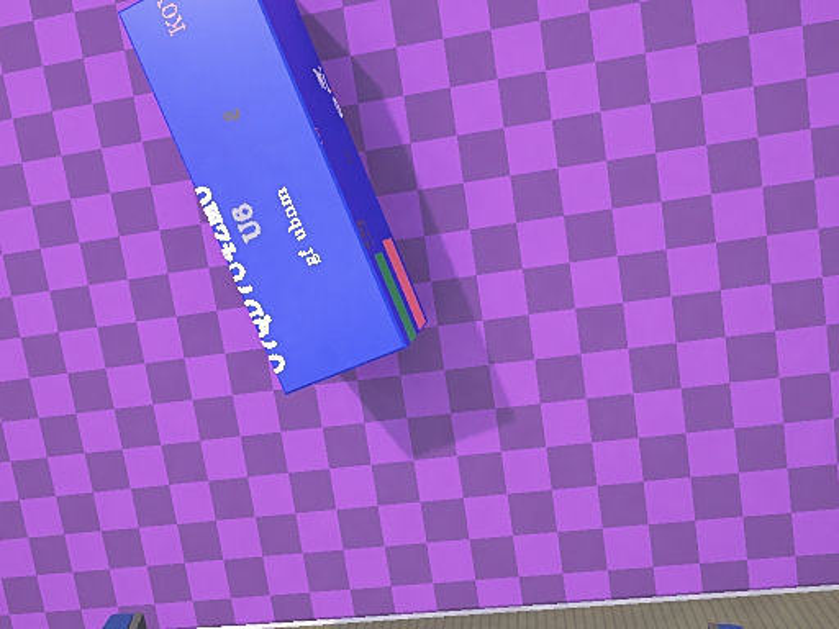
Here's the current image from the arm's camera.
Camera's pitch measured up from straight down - 12 degrees
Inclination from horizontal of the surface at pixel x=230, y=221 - 0 degrees
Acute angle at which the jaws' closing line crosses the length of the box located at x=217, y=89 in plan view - 67 degrees
